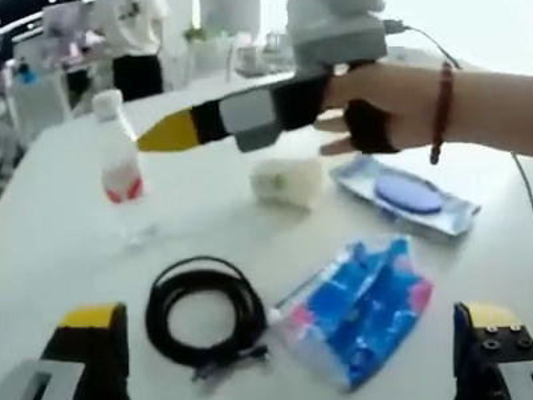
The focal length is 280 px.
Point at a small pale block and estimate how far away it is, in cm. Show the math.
Pixel: (288, 180)
Opposite edges: (251, 183), (321, 183)
Apparent size = 321 - 251 = 70 px
Real size ≈ 8.8 cm
Distance = focal length × real size / apparent size = 280 × 8.8 / 70 = 35.2 cm
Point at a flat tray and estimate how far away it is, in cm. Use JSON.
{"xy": [403, 195], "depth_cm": 37.0}
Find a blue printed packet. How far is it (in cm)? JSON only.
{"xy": [363, 307], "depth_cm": 21.0}
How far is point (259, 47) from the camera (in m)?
2.92
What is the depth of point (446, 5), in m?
1.72
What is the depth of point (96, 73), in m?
2.26
